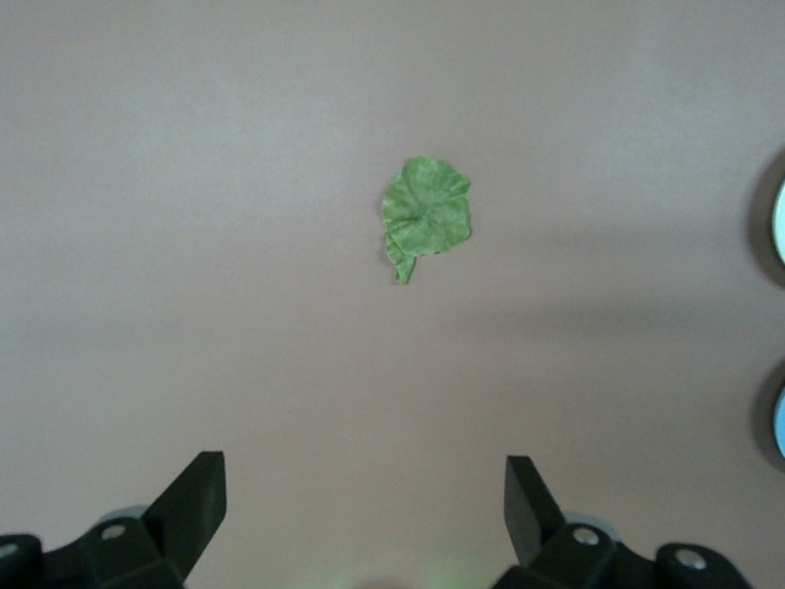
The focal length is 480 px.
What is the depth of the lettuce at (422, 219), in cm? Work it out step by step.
Real size ≈ 10.2 cm
Opposite edges: (383, 221), (470, 218)
Apparent size = √((470 − 383)² + (221 − 218)²) = 87 px
Depth = focal length × real size ÷ apparent size = 480 × 10.2 ÷ 87 = 56.3 cm
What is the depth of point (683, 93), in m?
0.523
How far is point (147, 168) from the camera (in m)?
0.570
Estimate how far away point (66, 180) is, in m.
0.578
